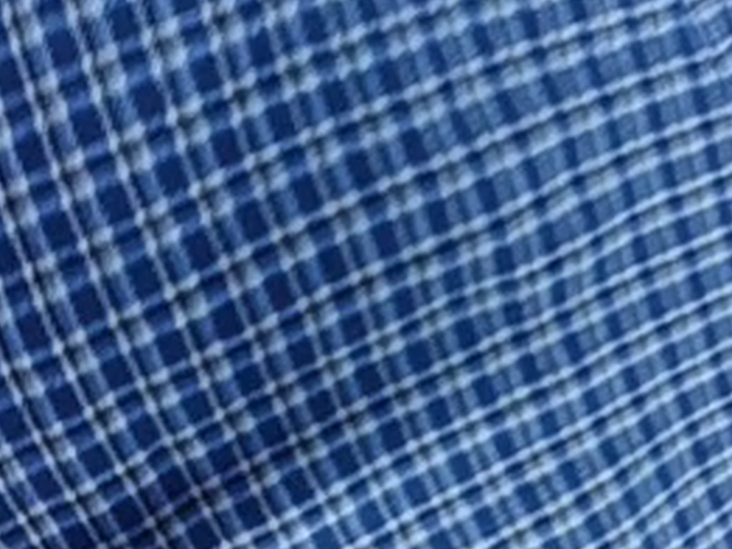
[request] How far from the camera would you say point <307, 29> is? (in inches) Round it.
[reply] Roughly 5 in.
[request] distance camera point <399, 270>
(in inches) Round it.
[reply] Roughly 5 in.
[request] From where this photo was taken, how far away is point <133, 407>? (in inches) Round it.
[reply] Roughly 5 in.
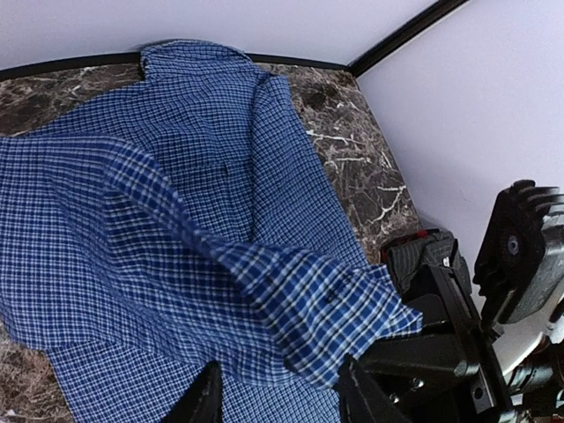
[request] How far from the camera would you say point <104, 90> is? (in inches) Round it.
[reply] Roughly 12 in.
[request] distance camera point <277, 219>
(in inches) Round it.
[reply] Roughly 15 in.
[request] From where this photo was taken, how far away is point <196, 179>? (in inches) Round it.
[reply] Roughly 13 in.
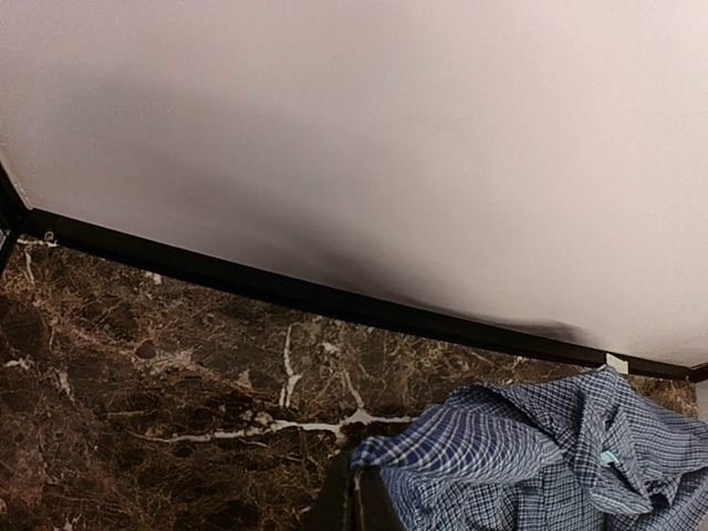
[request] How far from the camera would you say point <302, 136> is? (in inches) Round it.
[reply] Roughly 8 in.
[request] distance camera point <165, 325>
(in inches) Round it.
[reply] Roughly 11 in.
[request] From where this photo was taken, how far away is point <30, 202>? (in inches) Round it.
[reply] Roughly 11 in.
